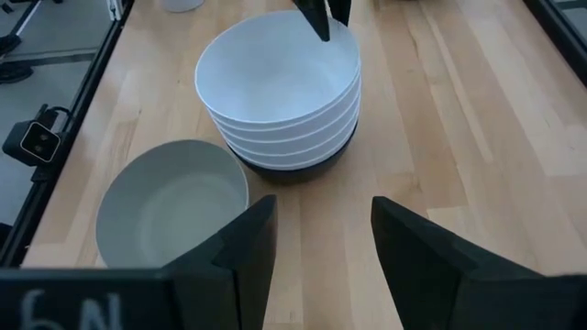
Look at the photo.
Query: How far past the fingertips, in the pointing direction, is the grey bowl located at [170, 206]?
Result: For the fingertips to be even with the grey bowl located at [170, 206], the arm must advance 22 centimetres.
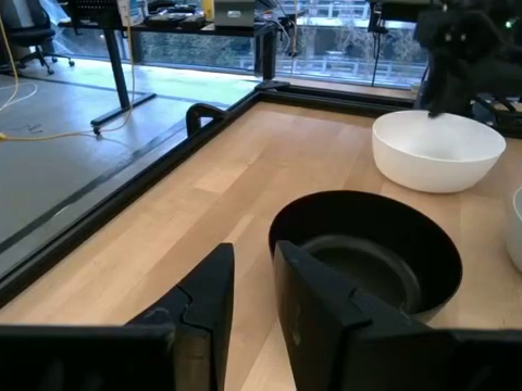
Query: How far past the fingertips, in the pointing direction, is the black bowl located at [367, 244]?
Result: For the fingertips to be even with the black bowl located at [367, 244], the arm must advance 24 centimetres.
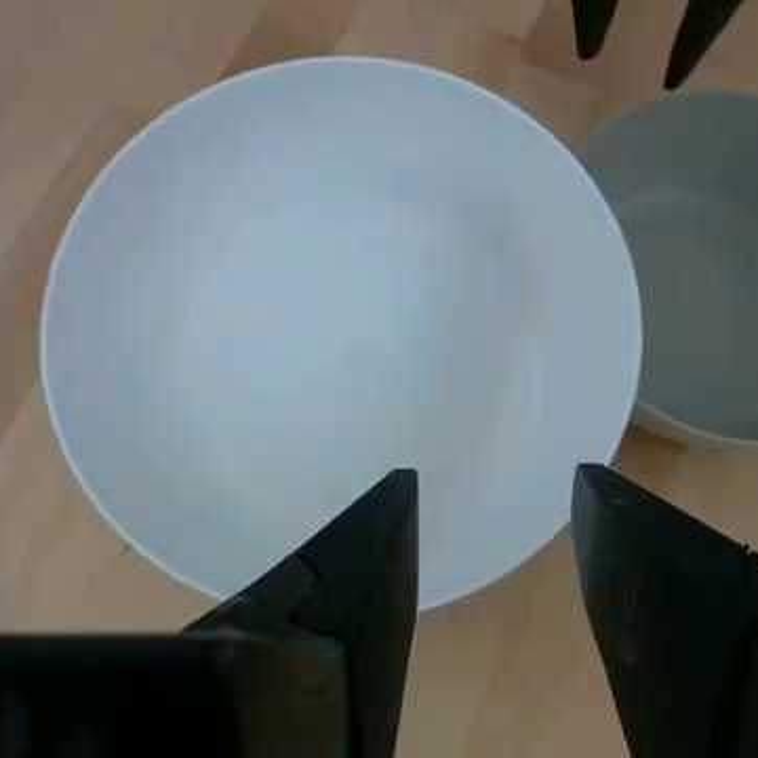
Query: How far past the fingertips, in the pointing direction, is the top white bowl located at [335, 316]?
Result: For the fingertips to be even with the top white bowl located at [335, 316], the arm must advance 15 centimetres.
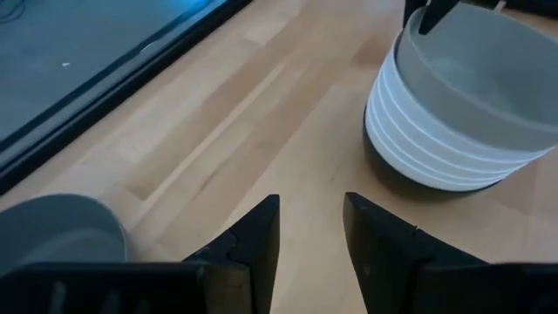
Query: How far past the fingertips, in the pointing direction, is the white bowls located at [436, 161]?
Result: For the fingertips to be even with the white bowls located at [436, 161], the arm must advance 14 centimetres.
